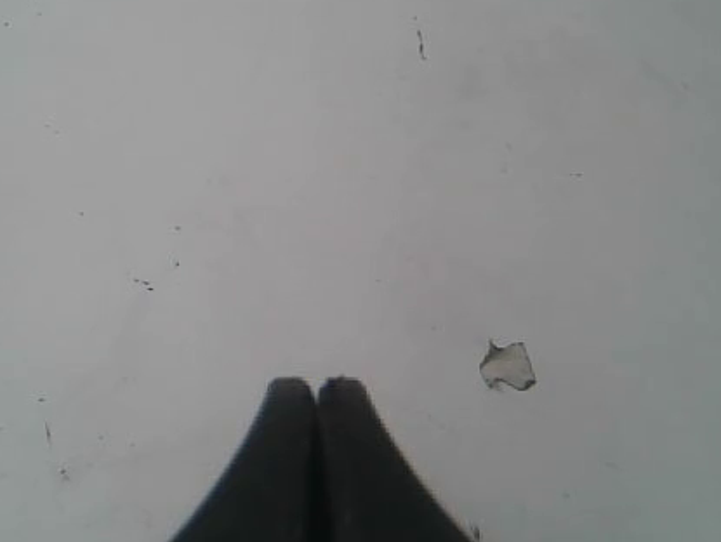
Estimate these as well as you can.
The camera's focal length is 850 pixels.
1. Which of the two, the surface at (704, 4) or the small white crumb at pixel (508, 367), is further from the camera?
The surface at (704, 4)
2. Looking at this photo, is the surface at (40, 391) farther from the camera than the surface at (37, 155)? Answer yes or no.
No
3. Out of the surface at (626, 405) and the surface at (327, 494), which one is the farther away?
The surface at (626, 405)
